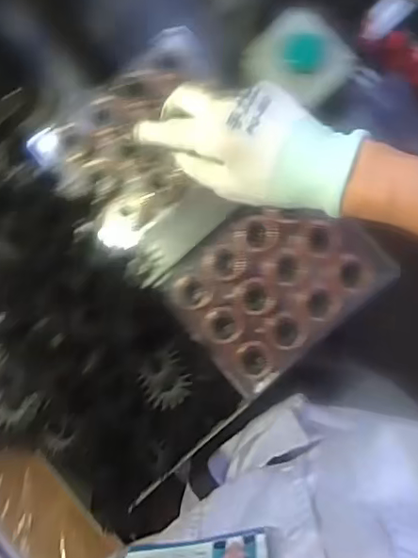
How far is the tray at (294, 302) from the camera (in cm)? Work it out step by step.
Edges: (207, 353), (359, 224)
True size ~ 20.9 cm
Size in the image = sqrt((359 - 207)**2 + (353 - 224)**2) = 199 px
Focal length ~ 560 px
Distance = focal length * true size / size in the image = 560 * 20.9 / 199 = 58.8 cm
